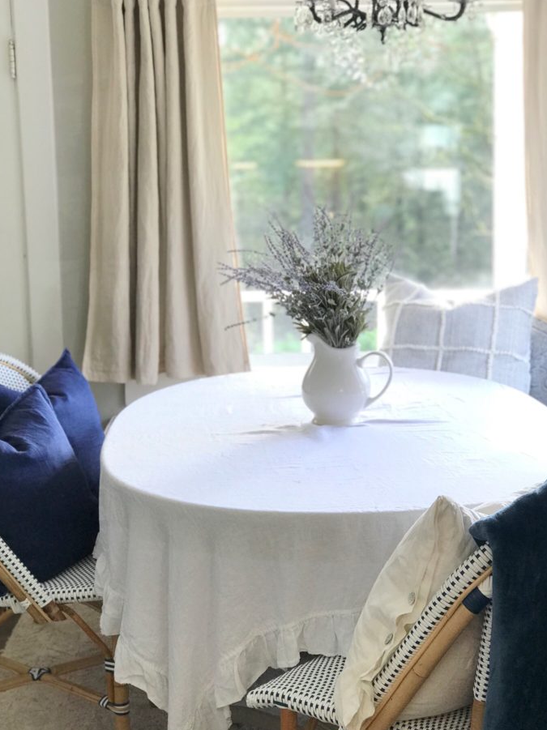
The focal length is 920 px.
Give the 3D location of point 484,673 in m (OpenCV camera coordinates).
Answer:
(0.32, 0.47, 1.40)

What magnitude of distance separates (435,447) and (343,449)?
21cm

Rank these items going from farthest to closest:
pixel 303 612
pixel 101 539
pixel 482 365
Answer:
pixel 482 365, pixel 101 539, pixel 303 612

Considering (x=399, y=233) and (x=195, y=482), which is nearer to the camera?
(x=195, y=482)

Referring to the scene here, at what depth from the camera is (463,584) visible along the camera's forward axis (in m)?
1.33

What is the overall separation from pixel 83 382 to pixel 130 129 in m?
1.26

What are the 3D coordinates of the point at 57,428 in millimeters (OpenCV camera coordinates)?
(-531, 156, 2258)

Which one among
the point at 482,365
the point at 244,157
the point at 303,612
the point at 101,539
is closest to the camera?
the point at 303,612

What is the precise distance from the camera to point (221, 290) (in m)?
3.52

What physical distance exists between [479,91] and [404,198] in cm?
83

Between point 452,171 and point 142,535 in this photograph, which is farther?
point 452,171

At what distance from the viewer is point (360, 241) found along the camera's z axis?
2.23m

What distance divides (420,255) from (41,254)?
3.36m

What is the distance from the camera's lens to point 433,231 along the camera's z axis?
626 cm

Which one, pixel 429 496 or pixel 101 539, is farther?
pixel 101 539

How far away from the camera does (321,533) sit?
1671 mm

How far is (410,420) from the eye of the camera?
7.71 ft

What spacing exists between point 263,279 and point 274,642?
34.4 inches

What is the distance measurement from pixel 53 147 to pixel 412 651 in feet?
8.93

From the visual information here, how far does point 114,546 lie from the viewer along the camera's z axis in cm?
193

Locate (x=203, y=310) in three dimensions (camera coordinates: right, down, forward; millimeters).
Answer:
(-265, -206, 3505)

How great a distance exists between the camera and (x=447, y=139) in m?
6.11

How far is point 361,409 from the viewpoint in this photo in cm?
231
